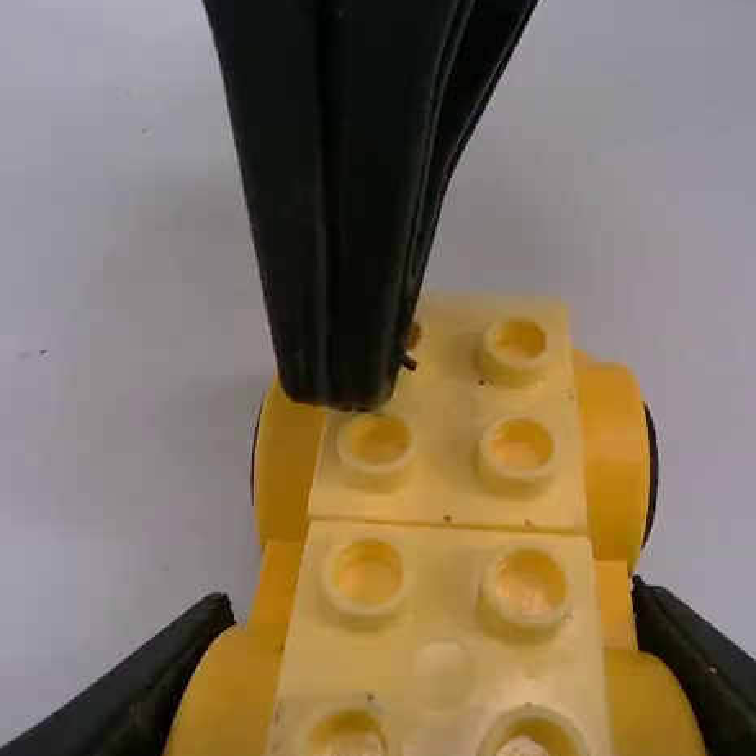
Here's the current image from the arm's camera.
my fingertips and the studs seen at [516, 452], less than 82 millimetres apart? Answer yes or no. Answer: Yes.
